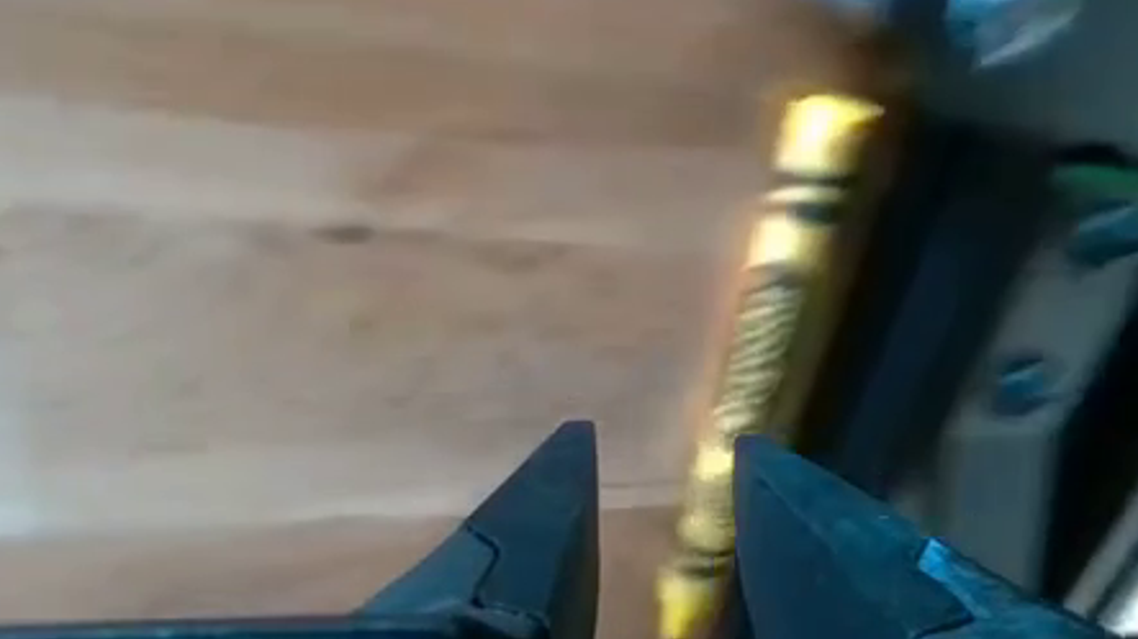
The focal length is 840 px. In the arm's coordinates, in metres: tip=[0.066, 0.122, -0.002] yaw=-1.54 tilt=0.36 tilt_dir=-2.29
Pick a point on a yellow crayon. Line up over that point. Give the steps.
Yellow crayon: pixel (769, 347)
Where the gripper would land: (653, 397)
Gap right in the picture ≈ 0.016 m
Gap up in the picture ≈ 0.008 m
Picture right, in the arm's axes = (cos(yaw), sin(yaw)) = (cos(-1.54), sin(-1.54)) = (0.031, -1.000)
Picture up, in the arm's axes = (-sin(yaw), cos(yaw)) = (1.000, 0.031)
Move = gap right × picture right + gap up × picture up = 0.016 × (0.031, -1.000) + 0.008 × (1.000, 0.031) = (0.008, -0.016) m
Goal = tip + move = (0.066, 0.122) + (0.008, -0.016) = (0.074, 0.106) m
Distance to move = √(0.008² + (-0.016)²) = 0.018 m
Already lined up (within 0.02 m)? 0.018 < 0.02, so yes
